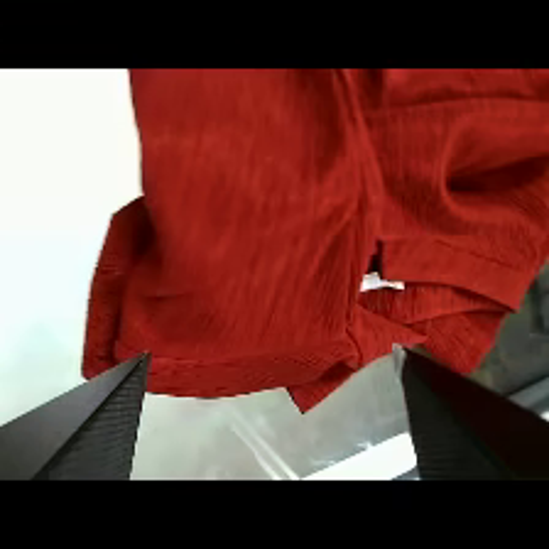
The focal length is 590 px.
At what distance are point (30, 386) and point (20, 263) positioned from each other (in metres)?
0.062

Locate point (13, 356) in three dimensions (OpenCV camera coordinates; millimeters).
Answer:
(-121, 36, 294)

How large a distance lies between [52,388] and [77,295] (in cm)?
4.9

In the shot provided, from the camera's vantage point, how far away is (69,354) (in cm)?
30.3

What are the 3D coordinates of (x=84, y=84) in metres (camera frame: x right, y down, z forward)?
(-0.086, -0.100, 0.293)

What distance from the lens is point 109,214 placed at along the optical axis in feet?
0.998

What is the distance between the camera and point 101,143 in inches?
11.78

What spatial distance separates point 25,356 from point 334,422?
0.180 metres

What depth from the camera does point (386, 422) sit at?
366mm

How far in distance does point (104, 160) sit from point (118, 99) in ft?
0.105

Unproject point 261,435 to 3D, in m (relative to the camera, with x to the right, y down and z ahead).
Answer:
(0.003, 0.087, 0.340)

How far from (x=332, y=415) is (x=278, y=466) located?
0.044m

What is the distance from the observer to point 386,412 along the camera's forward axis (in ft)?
1.201

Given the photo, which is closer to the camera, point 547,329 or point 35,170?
point 35,170

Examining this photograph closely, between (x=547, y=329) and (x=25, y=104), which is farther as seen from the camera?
(x=547, y=329)

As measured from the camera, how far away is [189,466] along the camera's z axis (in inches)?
12.91

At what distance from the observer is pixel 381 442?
14.42 inches

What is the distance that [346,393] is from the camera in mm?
356

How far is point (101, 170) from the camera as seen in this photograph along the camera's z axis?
0.300 m

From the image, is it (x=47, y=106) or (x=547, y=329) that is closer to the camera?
(x=47, y=106)

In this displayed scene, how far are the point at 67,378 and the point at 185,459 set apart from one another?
7.9 cm
